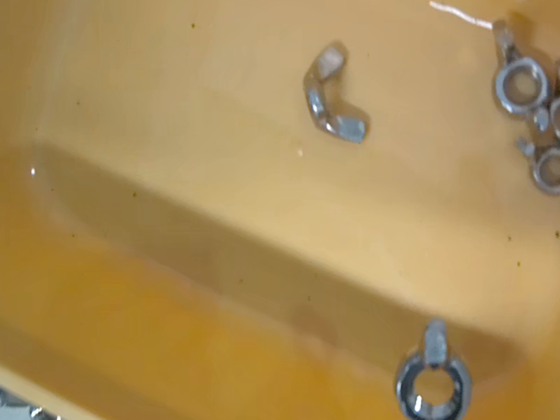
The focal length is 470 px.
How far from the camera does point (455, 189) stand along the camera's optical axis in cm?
16.8

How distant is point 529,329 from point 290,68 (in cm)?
13.1

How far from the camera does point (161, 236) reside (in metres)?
0.218

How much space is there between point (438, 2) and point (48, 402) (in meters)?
0.168

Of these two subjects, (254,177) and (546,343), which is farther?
(254,177)

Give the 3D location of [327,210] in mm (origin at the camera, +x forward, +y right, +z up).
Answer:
(190, 20, 0)

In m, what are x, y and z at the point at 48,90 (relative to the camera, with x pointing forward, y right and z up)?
(0.232, -0.089, 0.046)

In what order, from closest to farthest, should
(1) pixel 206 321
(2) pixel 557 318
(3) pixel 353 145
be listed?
(2) pixel 557 318, (3) pixel 353 145, (1) pixel 206 321

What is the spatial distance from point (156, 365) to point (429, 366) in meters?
0.107

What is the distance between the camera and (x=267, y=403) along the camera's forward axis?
17.0 cm

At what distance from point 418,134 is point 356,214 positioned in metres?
0.038

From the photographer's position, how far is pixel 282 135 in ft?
0.640

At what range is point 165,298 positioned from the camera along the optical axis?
211 millimetres

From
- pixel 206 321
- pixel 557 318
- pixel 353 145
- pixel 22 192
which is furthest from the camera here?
pixel 22 192

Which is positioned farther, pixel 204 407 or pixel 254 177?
pixel 254 177

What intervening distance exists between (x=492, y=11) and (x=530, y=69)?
24 millimetres

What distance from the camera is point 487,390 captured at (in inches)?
6.54

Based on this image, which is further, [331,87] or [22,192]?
[22,192]

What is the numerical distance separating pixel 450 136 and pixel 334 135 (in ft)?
0.147

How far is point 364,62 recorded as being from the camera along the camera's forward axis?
179 millimetres

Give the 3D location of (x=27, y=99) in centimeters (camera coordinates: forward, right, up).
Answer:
(23.1, -9.5, 4.2)

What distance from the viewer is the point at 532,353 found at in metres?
0.158

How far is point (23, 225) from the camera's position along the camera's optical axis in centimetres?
22.7
